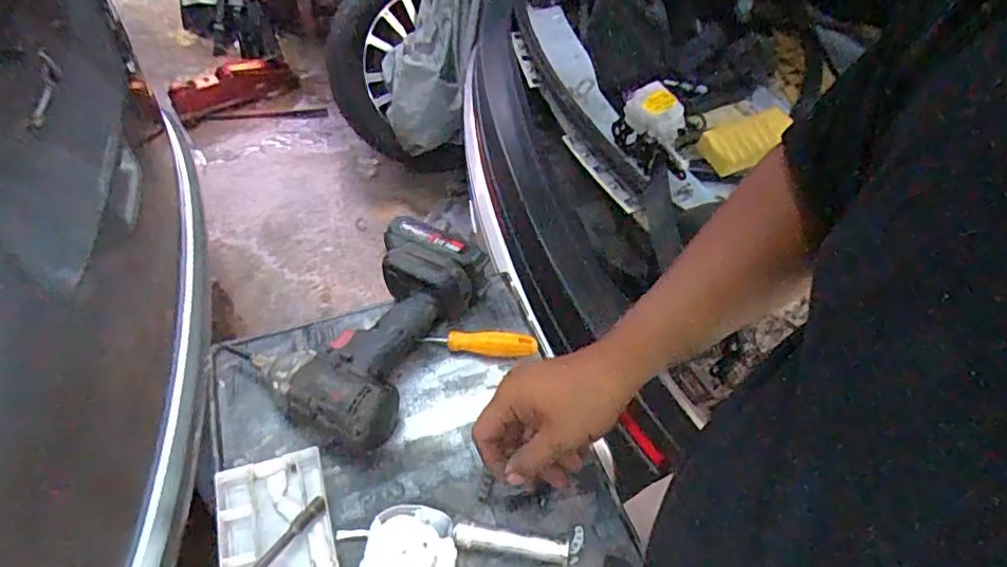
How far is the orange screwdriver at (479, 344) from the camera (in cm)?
60.8
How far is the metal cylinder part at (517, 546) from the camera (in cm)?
48.2
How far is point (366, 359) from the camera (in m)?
0.546
